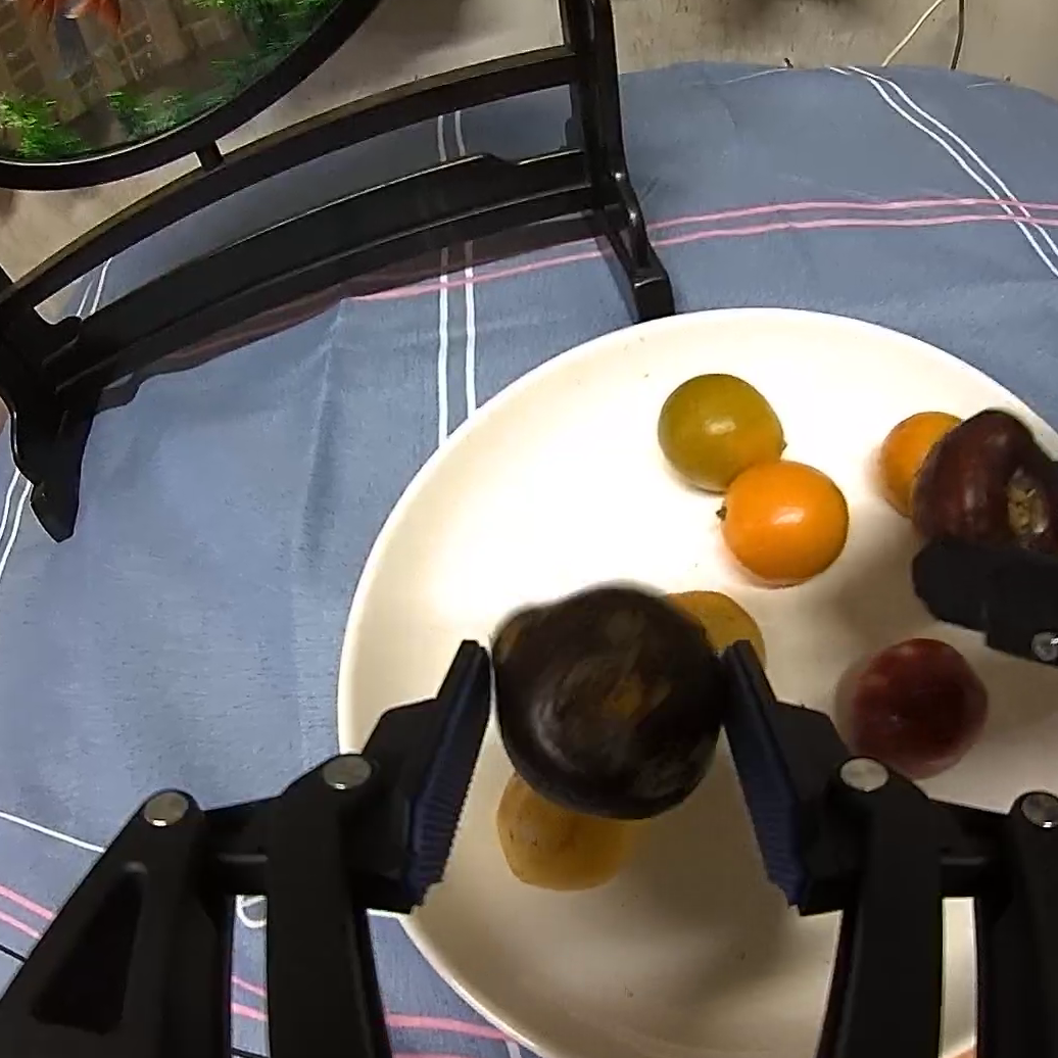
After rotating the picture half a turn, is the apple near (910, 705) on the left or right of the dark brown round fruit near (610, 677)?
left

Pick the item nearer the photo's left edge: the apple or the dark brown round fruit near (610, 677)?
the dark brown round fruit

Looking at a transparency of this image from the side where it reads correctly, is the black stand near (70, 364) to the right or left?
left

